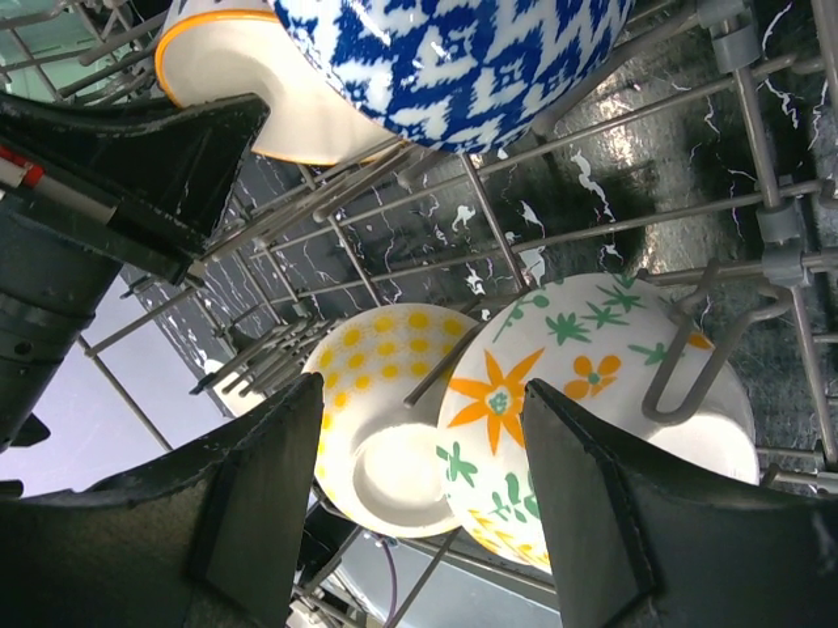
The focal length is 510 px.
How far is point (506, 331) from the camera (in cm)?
17.7
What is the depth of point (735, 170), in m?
0.200
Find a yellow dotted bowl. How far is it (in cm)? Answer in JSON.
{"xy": [375, 346], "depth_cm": 22.8}
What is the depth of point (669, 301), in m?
0.182
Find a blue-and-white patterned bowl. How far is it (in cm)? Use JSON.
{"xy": [458, 52], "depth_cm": 10.4}
